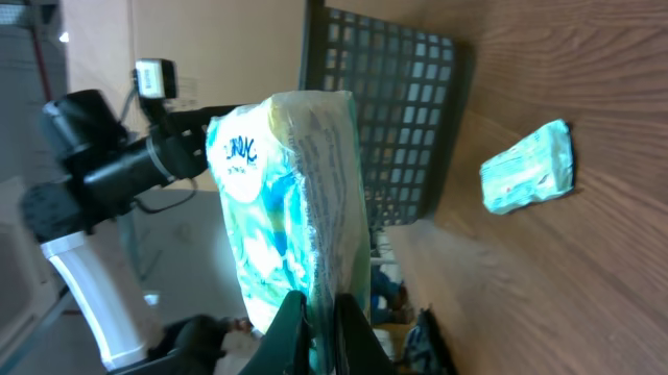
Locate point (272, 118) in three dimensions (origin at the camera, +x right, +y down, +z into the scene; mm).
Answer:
(-14, -16, 81)

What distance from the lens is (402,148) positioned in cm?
57.5

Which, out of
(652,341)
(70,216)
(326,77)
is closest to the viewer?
(652,341)

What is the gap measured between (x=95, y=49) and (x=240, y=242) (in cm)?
100.0

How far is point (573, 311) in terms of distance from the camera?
1.055 ft

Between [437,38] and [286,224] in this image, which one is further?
[437,38]

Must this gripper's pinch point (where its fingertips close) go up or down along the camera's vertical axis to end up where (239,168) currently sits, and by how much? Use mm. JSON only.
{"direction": "up", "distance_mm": 40}

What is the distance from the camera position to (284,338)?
0.067 metres

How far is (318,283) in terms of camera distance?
8.4 centimetres

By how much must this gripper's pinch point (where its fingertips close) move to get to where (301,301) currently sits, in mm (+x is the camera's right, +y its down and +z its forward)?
(-7, -6, -9)

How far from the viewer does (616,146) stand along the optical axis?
29.3 cm

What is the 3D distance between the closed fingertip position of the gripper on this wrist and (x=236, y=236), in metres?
0.039

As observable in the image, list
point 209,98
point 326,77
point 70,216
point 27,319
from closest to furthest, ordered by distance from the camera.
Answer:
point 70,216, point 326,77, point 209,98, point 27,319

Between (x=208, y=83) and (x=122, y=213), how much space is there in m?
0.548

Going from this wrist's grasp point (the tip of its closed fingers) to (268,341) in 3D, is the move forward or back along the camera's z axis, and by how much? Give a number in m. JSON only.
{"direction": "back", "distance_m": 0.029}

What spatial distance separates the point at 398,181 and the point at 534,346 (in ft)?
1.040

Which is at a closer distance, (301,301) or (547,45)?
(301,301)

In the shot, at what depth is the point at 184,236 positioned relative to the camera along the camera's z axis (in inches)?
155.32

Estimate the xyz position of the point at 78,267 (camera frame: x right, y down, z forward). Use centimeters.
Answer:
(-29.5, 9.5, 39.3)

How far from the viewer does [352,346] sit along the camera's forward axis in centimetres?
6.4

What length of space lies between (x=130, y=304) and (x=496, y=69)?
1.927 feet

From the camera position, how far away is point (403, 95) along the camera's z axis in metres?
0.534

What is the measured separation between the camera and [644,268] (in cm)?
26.1

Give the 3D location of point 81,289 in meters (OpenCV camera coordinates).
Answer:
(-0.296, 0.123, 0.399)

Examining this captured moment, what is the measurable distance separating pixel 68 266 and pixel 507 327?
531mm

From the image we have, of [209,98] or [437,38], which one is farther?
[209,98]

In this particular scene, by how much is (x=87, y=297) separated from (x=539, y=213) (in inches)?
21.16
